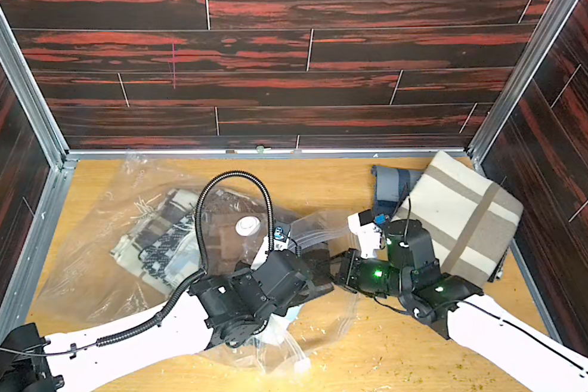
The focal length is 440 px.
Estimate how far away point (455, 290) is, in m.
0.610
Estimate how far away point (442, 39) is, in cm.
97.6
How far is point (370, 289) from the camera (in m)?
0.722
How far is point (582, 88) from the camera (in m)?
0.868
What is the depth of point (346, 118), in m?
1.171
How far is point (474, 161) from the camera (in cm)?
125.2
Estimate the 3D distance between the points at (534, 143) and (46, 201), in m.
1.231
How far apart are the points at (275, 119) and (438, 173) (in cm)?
43.1
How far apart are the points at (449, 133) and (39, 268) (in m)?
1.121
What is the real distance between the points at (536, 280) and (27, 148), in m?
1.286
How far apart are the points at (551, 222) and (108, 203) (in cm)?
103.5
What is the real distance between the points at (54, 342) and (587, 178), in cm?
96.7
